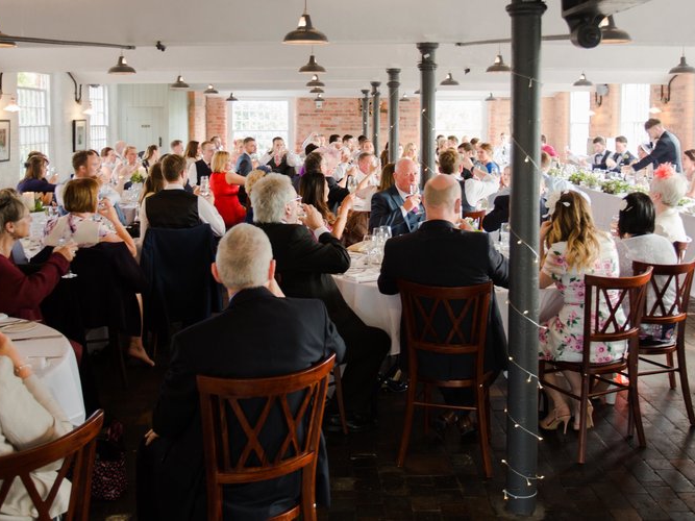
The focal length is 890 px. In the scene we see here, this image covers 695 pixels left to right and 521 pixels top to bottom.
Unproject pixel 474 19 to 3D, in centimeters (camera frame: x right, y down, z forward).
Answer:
(124, -235, 863)

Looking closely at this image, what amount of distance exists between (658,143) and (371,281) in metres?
8.57

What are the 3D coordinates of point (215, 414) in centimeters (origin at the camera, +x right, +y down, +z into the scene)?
(-43, 50, 287)

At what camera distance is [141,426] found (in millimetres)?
5049

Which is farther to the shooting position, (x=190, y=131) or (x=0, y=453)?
(x=190, y=131)

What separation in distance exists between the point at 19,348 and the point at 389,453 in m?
2.01

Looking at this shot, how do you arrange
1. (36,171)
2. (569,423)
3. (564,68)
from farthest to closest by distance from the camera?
(564,68) → (36,171) → (569,423)

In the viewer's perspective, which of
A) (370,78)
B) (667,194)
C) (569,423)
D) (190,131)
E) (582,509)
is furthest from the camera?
(190,131)

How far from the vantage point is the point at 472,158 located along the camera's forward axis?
13.3 m

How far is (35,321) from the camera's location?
14.0 feet

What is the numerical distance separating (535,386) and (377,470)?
1011mm

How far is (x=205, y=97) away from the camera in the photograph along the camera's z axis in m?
26.3

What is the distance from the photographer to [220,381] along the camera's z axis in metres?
2.74

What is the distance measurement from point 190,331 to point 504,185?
6946mm

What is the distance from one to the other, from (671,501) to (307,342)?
6.84 ft

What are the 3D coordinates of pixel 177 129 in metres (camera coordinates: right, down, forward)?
(-4.72, -3.64, 24.71)

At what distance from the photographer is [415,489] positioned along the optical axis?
13.8 feet

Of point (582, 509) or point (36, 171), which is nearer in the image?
point (582, 509)

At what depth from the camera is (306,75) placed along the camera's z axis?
1928 centimetres

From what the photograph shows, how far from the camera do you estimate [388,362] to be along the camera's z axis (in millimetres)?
6216

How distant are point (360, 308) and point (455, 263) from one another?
938mm

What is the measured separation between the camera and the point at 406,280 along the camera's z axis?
444cm

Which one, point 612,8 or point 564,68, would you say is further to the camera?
point 564,68
